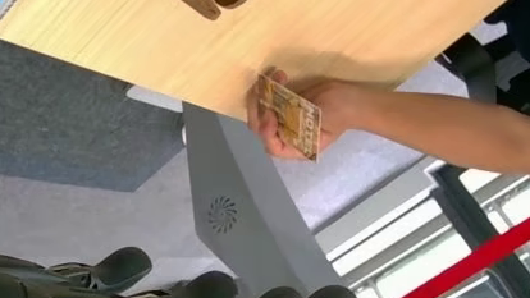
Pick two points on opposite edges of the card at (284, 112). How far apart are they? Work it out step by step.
Physical size ≈ 7.2 cm
Opposite edges: (257, 93), (319, 137)
Size in the image = √((319 − 257)² + (137 − 93)²) = 76 px
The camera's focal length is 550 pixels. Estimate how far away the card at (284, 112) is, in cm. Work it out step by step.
Distance from the camera = focal length × physical size ÷ size in the image = 550 × 7.2 ÷ 76 = 52.1 cm
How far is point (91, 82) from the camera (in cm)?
161.1
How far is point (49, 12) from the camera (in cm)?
35.6
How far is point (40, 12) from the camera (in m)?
0.353
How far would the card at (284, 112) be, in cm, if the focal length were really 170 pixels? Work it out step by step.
Distance from the camera = focal length × physical size ÷ size in the image = 170 × 7.2 ÷ 76 = 16.1 cm
